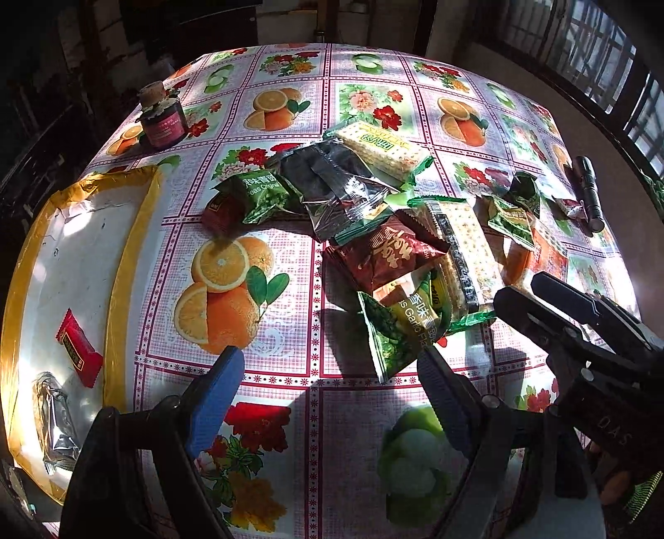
[request] How far off is the spot at column 136, row 403 from whoever took this picture? Roughly is fine.
[reply] 0.12 meters.
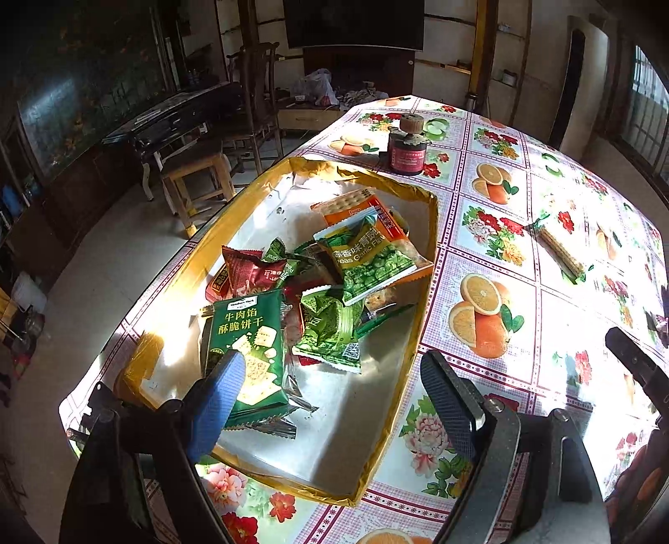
[request] How far off is the spot at column 393, row 123 from whoever took this picture? Roughly is fine.
[reply] 0.45 meters.
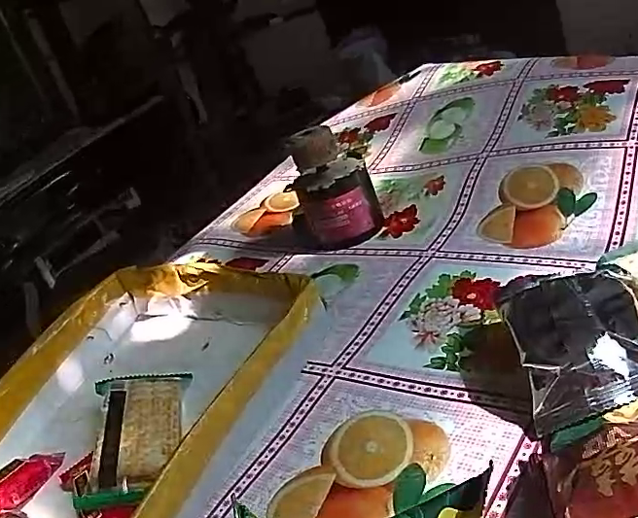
[request] How far off is the spot at column 603, row 37 from whoever took this picture? Roughly is fine.
[reply] 2.12 meters.
